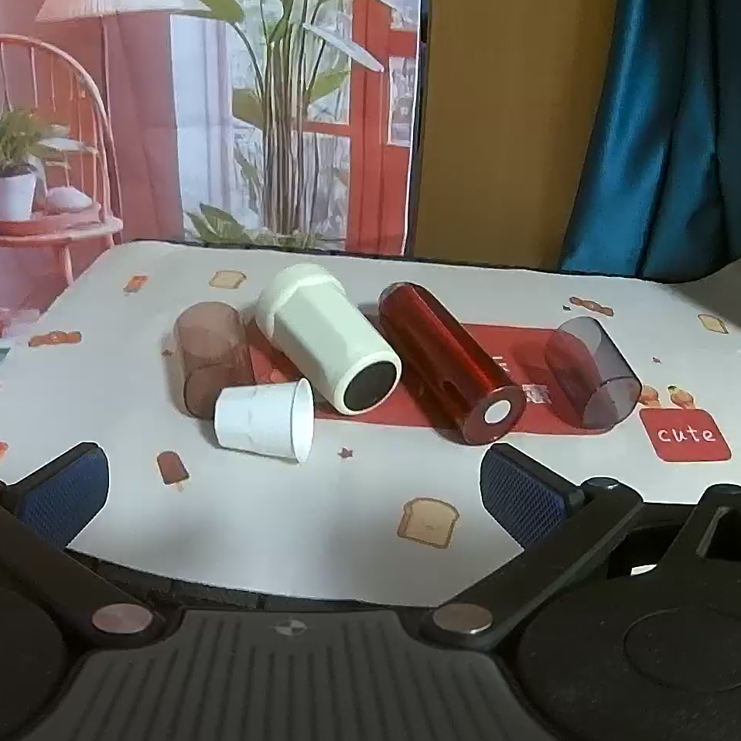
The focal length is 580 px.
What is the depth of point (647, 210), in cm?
68.0
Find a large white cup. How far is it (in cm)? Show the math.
Pixel: (304, 309)
Edges: (273, 278), (386, 397)
Apparent span = sqrt((386 - 273)^2 + (397 - 278)^2) = 164 px
Physical span ≈ 15.3 cm
Depth = focal length * physical span / apparent span = 580 * 15.3 / 164 = 54.1 cm
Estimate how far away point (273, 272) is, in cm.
74.1
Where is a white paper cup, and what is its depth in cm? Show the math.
Pixel: (270, 421)
Edges: (214, 420), (313, 420)
Apparent span = 313 - 214 = 99 px
Physical span ≈ 7.8 cm
Depth = focal length * physical span / apparent span = 580 * 7.8 / 99 = 45.7 cm
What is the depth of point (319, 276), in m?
0.55
